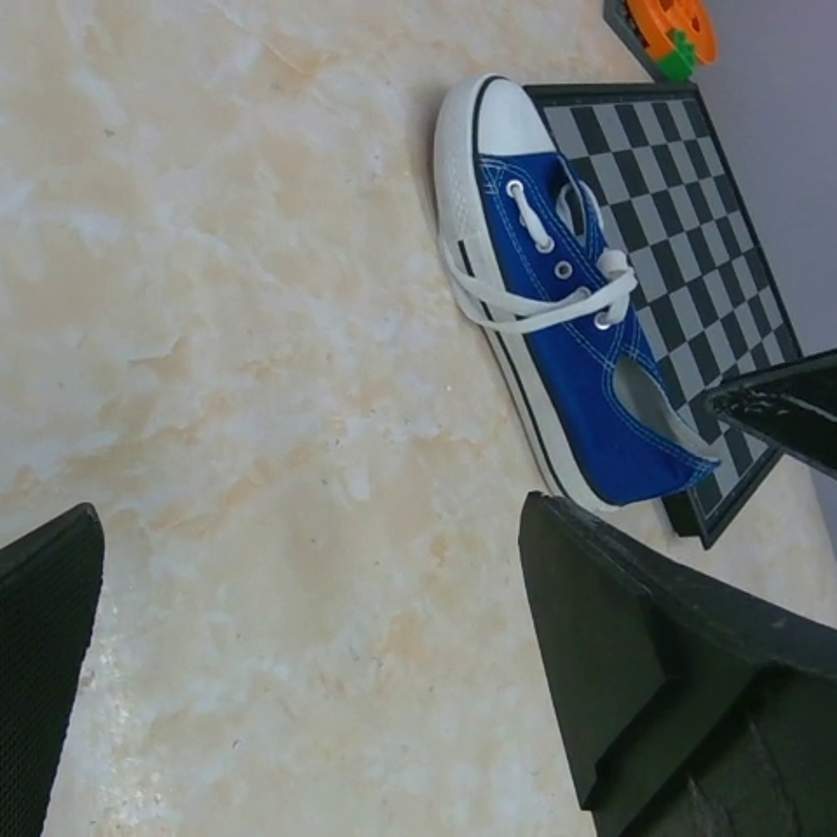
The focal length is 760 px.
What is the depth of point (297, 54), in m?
0.372
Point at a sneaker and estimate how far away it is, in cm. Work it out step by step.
Position in the image: (541, 279)
Edge pixels: (449, 94), (649, 497)
Span in pixels = sqrt((649 - 449)^2 + (497 - 94)^2) = 450 px
Physical span ≈ 24.2 cm
Depth = focal length * physical span / span in pixels = 760 * 24.2 / 450 = 40.9 cm
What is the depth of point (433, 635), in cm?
33.8
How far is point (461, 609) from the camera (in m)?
0.353
